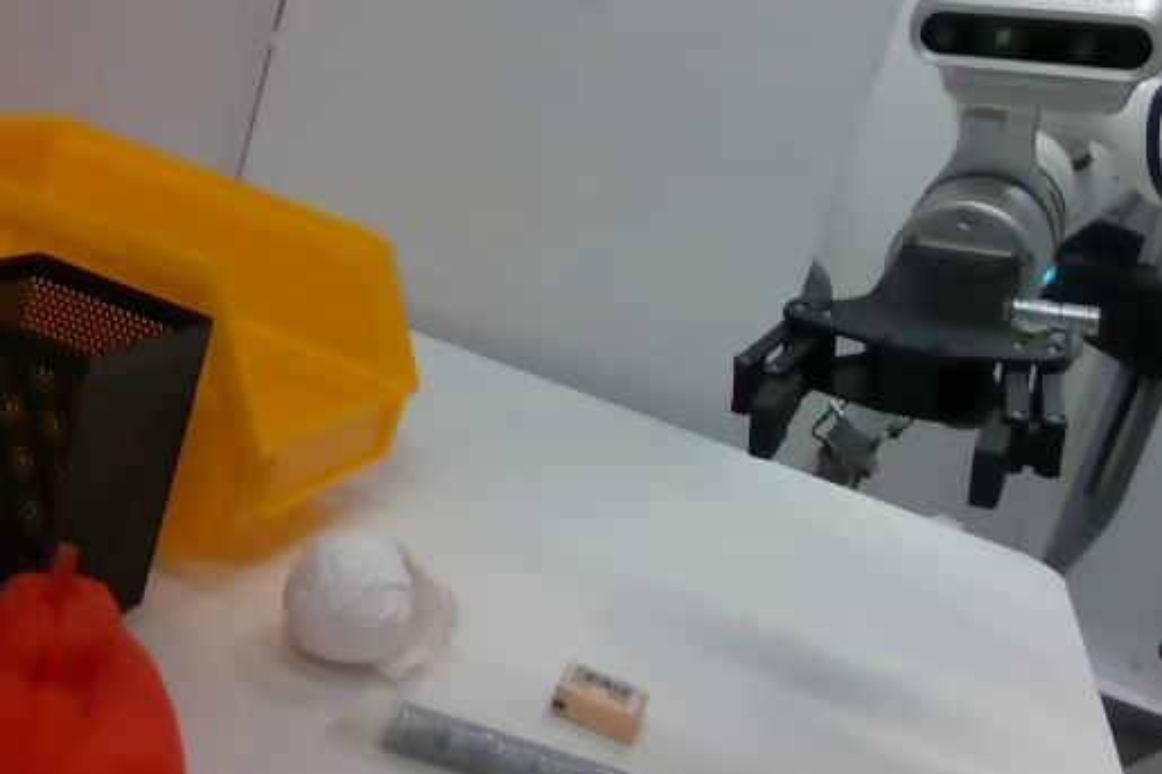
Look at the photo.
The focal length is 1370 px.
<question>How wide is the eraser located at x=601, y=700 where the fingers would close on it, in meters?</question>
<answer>0.019 meters</answer>
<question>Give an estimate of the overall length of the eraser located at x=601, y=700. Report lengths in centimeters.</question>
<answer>3.2 centimeters</answer>
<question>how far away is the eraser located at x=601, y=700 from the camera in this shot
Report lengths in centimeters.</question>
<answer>49.7 centimeters</answer>
